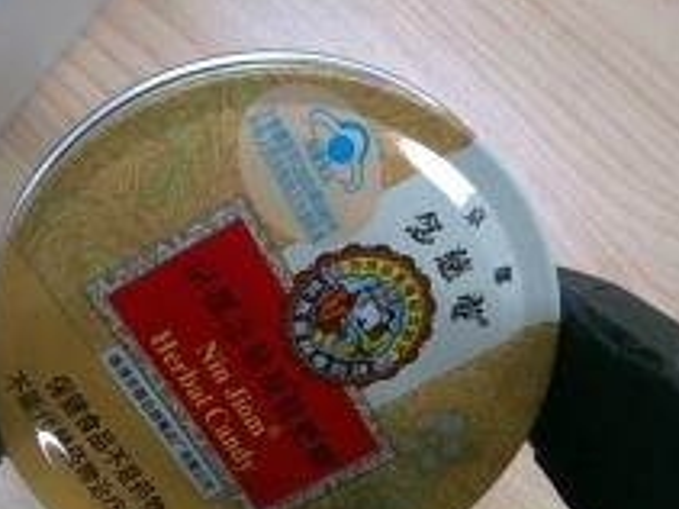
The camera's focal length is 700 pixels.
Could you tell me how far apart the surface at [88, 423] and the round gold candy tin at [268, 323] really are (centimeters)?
~2.5 cm.
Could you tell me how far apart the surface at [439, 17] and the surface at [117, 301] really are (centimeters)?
~19.1 cm.
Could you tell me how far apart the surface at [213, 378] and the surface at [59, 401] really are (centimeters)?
~1.9 cm.
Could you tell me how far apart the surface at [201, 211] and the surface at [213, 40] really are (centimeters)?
~16.3 cm.
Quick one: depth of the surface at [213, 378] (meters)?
~0.081 m.
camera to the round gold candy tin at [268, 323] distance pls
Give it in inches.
~3.2 in.
